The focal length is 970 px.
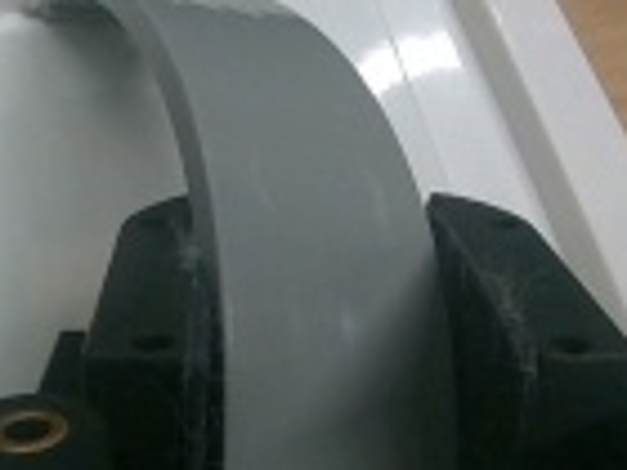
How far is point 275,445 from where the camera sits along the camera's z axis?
7.9 cm

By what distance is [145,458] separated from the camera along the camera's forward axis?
0.07 metres

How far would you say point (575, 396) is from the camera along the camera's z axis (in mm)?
77

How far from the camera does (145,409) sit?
75mm

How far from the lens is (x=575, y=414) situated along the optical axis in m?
0.08
